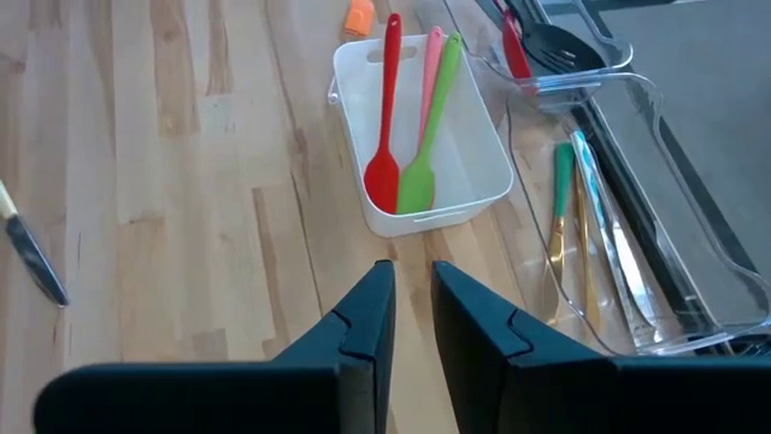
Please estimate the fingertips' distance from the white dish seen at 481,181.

About 32.0 centimetres

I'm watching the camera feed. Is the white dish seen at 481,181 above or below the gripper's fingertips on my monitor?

Above

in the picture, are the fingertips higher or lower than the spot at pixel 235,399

Higher

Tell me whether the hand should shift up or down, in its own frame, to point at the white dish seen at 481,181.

Down

